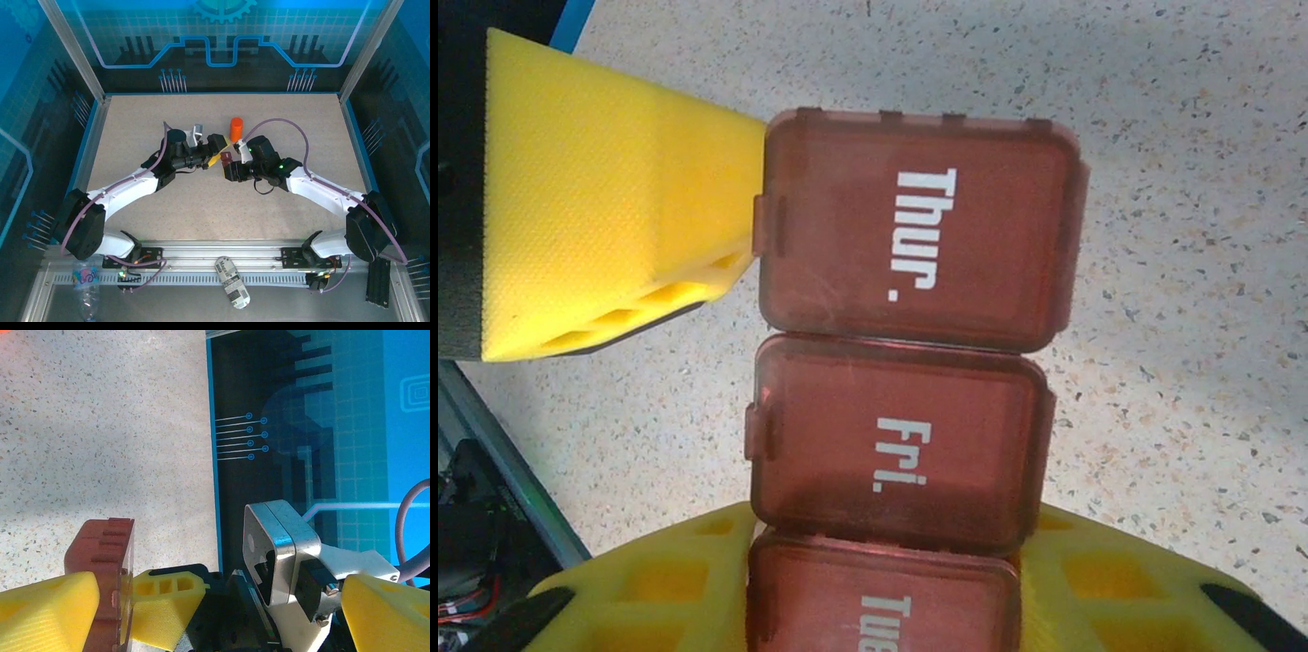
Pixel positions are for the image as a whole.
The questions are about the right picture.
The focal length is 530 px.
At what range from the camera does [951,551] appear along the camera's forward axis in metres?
0.07

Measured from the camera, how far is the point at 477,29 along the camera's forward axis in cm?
7.6

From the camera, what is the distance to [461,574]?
34.9cm

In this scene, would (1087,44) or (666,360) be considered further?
(666,360)

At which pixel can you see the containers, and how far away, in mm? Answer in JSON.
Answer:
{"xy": [907, 333], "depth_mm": 69}

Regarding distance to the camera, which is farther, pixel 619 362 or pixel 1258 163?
pixel 619 362

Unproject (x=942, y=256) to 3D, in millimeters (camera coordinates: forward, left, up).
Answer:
(67, -8, 10)

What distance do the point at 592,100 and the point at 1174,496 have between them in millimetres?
207

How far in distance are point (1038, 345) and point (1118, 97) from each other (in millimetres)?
206

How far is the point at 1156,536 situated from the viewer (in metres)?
0.19

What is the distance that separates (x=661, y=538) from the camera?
0.07 meters

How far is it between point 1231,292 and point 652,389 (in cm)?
31.7

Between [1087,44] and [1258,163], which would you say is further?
[1087,44]

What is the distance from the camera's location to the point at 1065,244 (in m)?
0.07

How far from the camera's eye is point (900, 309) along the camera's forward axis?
0.07m

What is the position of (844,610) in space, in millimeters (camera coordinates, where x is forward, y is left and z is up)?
(74, 4, -39)

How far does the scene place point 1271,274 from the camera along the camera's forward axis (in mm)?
186

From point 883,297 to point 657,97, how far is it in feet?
0.16
